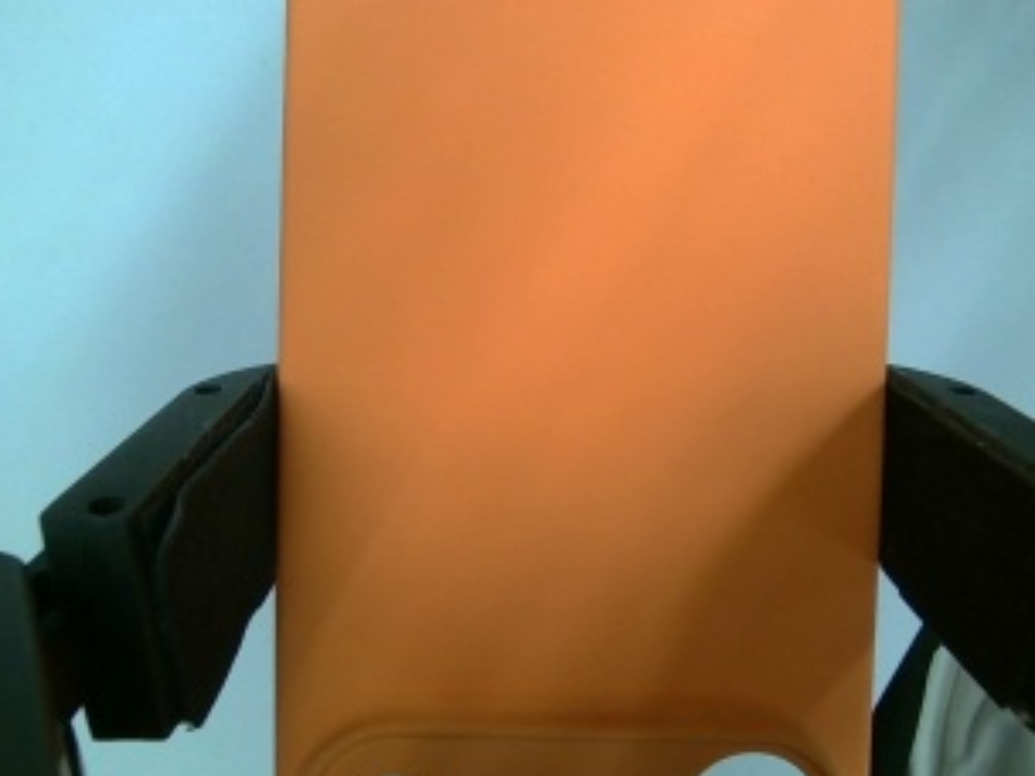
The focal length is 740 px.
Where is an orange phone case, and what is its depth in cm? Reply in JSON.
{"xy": [583, 212], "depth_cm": 8.4}
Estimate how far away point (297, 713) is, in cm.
8.6
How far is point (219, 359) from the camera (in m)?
0.214
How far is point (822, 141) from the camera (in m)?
0.084
